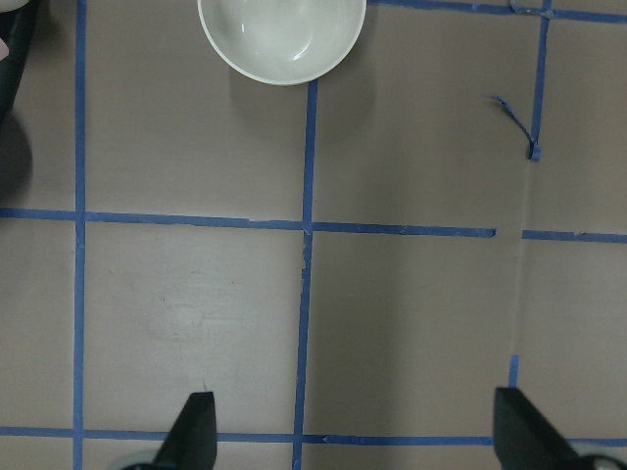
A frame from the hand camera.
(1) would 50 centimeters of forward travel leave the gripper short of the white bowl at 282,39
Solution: No
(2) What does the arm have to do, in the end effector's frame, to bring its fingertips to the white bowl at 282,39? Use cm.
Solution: You'd move 4.9 centimeters left, 22.3 centimeters up and 33.1 centimeters forward.
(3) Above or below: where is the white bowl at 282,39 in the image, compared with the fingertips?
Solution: In the image, the white bowl at 282,39 is above the fingertips.
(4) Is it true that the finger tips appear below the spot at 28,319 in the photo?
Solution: Yes.
